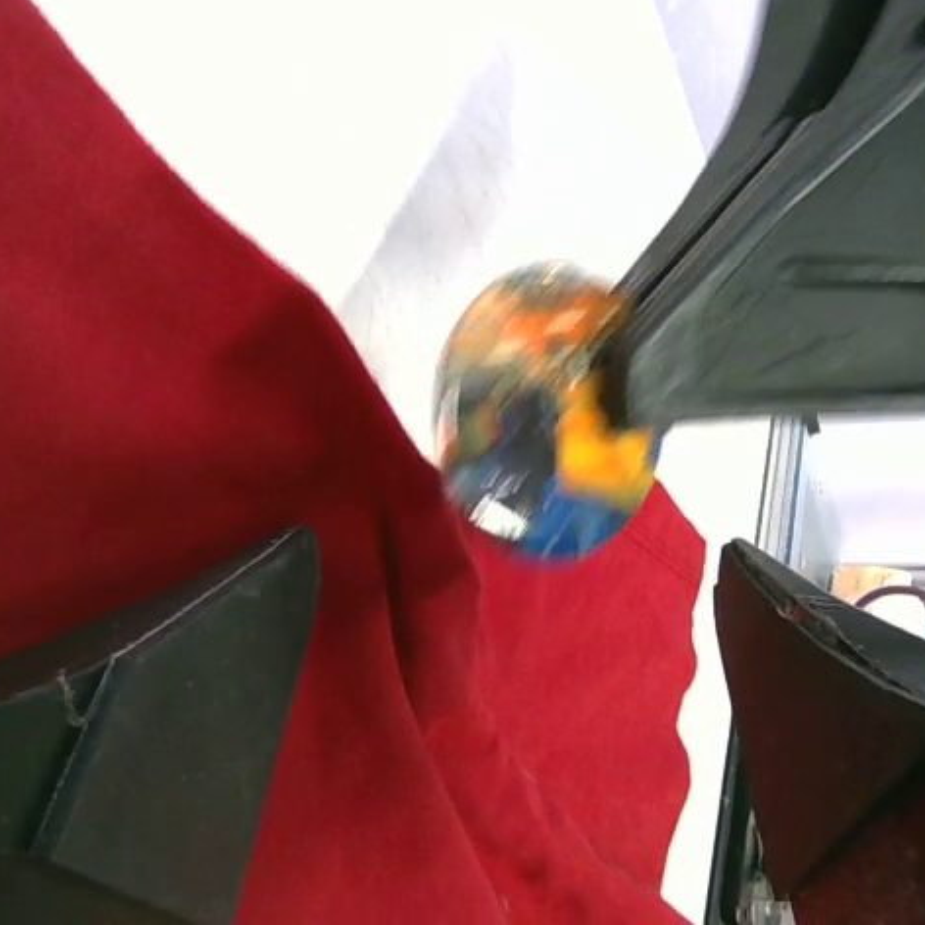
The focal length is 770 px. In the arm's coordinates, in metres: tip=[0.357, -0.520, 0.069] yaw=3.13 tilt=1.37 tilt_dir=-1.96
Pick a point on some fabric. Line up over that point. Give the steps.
Fabric: pixel (140, 404)
Where the gripper would land: (397, 560)
Offset right in the image ≈ -0.057 m
Offset up in the image ≈ 0.018 m
Image right, in the arm's axes = (cos(yaw), sin(yaw)) = (cos(3.13), sin(3.13)) = (-1.000, 0.012)
Image up, in the arm's axes = (-sin(yaw), cos(yaw)) = (-0.012, -1.000)
Move = offset right · image right + offset up · image up = -0.057 · (-1.000, 0.012) + 0.018 · (-0.012, -1.000) = (0.057, -0.019) m
Goal = tip + move = (0.357, -0.520) + (0.057, -0.019) = (0.414, -0.539) m
Length of the move = √(0.057² + (-0.019)²) = 0.060 m
Lined up to begin with (within 0.02 m)? 0.060 ≥ 0.02, so no
